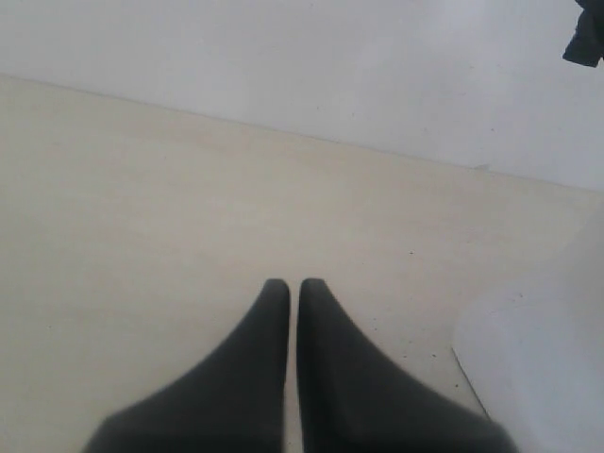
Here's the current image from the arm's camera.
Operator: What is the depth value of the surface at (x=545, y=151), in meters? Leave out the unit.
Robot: 0.738
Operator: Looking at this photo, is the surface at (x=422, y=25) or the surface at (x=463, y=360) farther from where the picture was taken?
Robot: surface at (x=422, y=25)
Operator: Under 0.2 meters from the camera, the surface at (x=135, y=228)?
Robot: No.
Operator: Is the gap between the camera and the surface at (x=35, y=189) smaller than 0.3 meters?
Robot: No.
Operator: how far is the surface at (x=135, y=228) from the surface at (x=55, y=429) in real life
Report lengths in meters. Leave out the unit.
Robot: 0.195
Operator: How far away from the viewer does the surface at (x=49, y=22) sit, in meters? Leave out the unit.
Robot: 0.591
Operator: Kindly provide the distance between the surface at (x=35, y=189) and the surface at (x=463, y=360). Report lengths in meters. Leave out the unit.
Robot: 0.418
